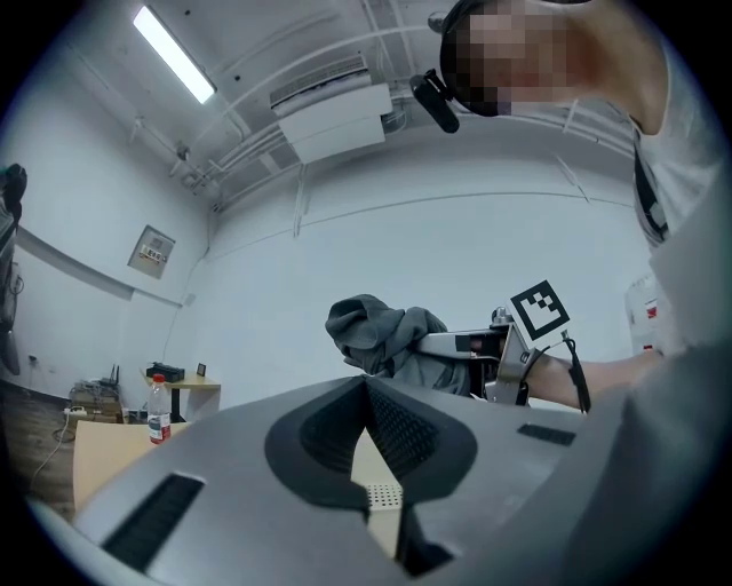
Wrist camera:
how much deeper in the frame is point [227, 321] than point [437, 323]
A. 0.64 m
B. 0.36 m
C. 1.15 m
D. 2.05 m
C.
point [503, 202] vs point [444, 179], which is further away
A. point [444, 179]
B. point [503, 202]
A.
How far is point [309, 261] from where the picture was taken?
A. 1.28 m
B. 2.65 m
A.
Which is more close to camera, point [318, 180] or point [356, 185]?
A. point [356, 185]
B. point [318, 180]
A.
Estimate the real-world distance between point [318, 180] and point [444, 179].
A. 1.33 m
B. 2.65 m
A.
